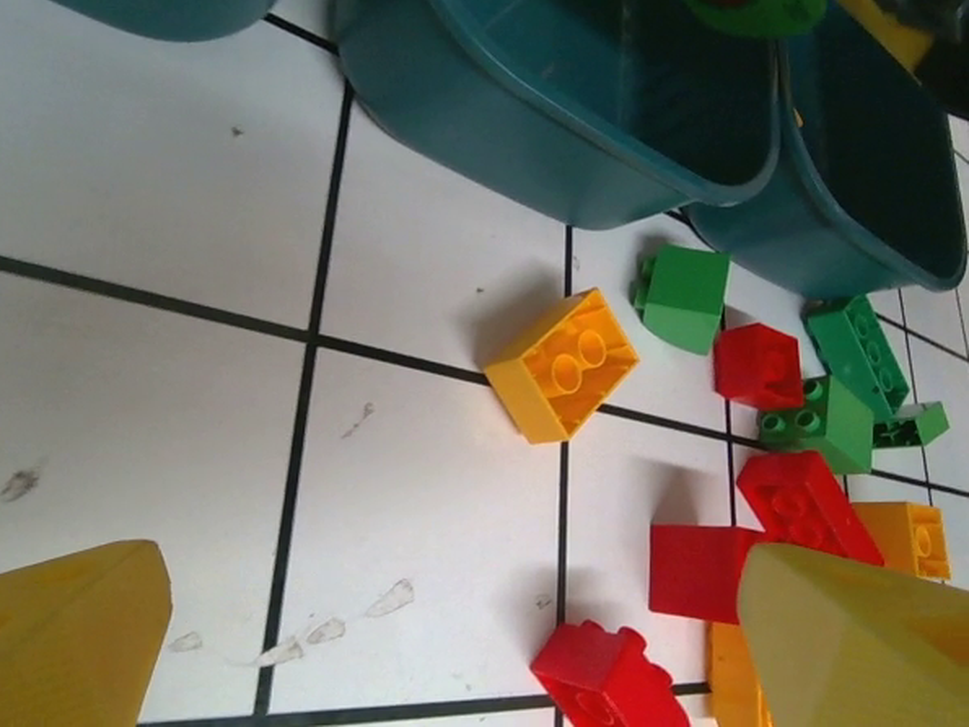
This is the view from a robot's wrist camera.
Is the green block at x=681, y=286's pixel x-coordinate less than half the image width?
no
When handing tools across in bottom-to-top image order, which of the yellow lego at x=565, y=364 or the red lego at x=595, y=670 passes over last?
the yellow lego
